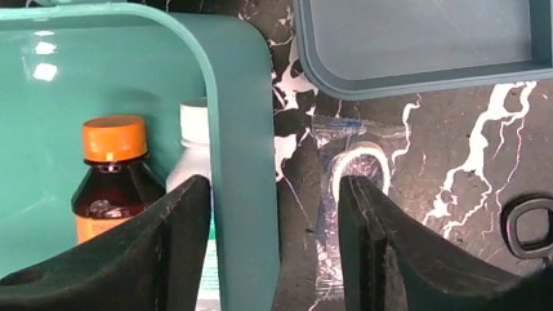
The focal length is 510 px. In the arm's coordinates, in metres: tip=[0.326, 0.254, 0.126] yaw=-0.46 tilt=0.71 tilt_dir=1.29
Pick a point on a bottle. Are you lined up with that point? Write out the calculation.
Bottle: pixel (117, 187)
Where the gripper would land, going straight down: (310, 120)
Offset right in the picture ≈ -0.085 m
Offset up in the picture ≈ -0.027 m
Picture right, in the arm's axes = (cos(yaw), sin(yaw)) = (cos(-0.46), sin(-0.46)) = (0.896, -0.444)
Picture up, in the arm's axes = (-sin(yaw), cos(yaw)) = (0.444, 0.896)
Move = offset right × picture right + offset up × picture up = -0.085 × (0.896, -0.444) + (-0.027) × (0.444, 0.896) = (-0.088, 0.014) m
New position = tip + move = (0.326, 0.254) + (-0.088, 0.014) = (0.238, 0.268) m
Distance to move = √((-0.088)² + 0.014²) = 0.089 m
Lined up (within 0.02 m)? 0.089 ≥ 0.02, so no
